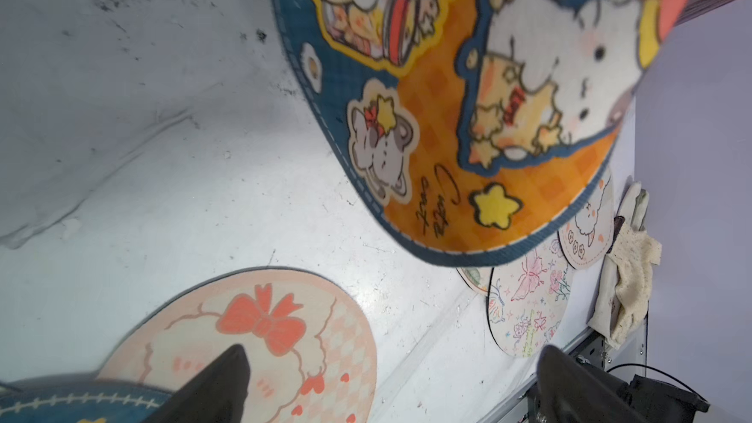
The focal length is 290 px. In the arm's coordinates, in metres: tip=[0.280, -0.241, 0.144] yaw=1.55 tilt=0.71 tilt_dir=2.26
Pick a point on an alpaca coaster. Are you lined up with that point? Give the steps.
Alpaca coaster: pixel (587, 232)
Spot straight below the gripper: (300, 271)
Gap right in the picture ≈ 0.418 m
Gap up in the picture ≈ -0.010 m (as if seen from straight overhead; perspective puts the point's pixel above the landing spot)
Picture right, in the arm's axes = (cos(yaw), sin(yaw)) = (cos(1.55), sin(1.55)) = (0.021, 1.000)
Picture up, in the arm's axes = (-sin(yaw), cos(yaw)) = (-1.000, 0.021)
Move = gap right * picture right + gap up * picture up = 0.418 * (0.021, 1.000) + (-0.010) * (-1.000, 0.021) = (0.019, 0.418) m
Goal = tip + move = (0.280, -0.241) + (0.019, 0.418) = (0.299, 0.177) m
Length of the move = sqrt(0.019^2 + 0.418^2) = 0.418 m
Lined up (within 0.02 m)? 0.418 >= 0.02, so no
